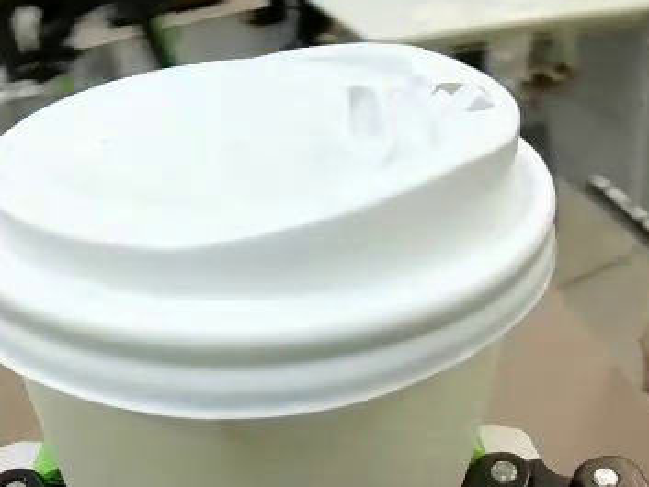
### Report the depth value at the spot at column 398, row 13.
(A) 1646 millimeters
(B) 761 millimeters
A

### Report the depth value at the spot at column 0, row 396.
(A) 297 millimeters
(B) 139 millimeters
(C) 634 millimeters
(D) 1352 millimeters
C

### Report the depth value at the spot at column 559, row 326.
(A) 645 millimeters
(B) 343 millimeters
A

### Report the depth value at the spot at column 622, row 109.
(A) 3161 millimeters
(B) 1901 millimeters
A

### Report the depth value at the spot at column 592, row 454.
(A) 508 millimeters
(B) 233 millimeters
A

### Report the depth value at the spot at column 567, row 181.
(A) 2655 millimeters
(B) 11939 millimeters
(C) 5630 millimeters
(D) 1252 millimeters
A

